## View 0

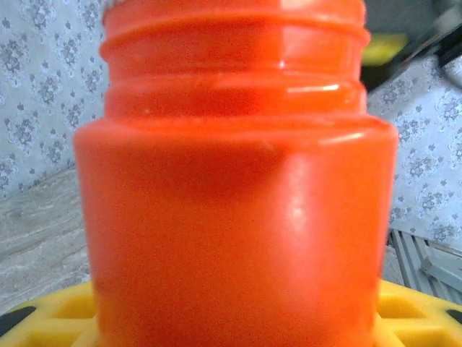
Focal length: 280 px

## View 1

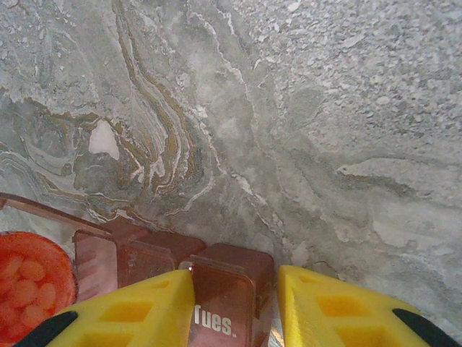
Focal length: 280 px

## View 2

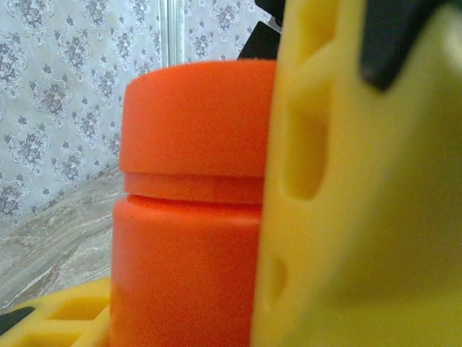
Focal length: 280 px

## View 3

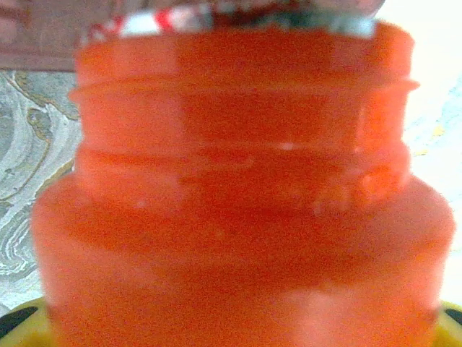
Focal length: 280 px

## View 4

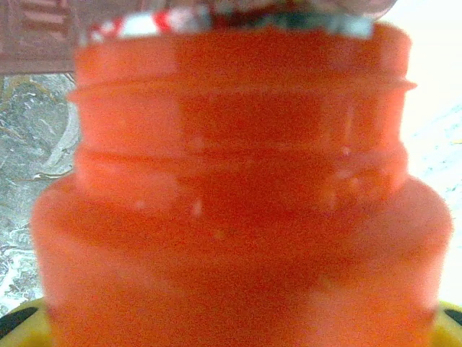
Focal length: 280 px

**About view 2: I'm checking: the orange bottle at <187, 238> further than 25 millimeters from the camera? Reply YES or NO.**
YES

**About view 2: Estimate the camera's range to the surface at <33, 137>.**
about 443 millimeters

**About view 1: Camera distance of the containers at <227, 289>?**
about 89 millimeters

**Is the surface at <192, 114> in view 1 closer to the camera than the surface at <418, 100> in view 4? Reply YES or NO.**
NO

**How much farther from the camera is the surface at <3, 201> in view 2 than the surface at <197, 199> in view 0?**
383 millimeters

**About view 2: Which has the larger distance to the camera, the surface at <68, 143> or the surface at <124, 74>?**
the surface at <124, 74>

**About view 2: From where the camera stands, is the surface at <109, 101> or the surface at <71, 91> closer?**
the surface at <71, 91>

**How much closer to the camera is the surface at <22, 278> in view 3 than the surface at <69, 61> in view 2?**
348 millimeters

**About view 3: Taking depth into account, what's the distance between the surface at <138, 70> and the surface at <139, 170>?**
about 23 millimeters

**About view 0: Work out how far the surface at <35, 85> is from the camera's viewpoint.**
about 497 millimeters

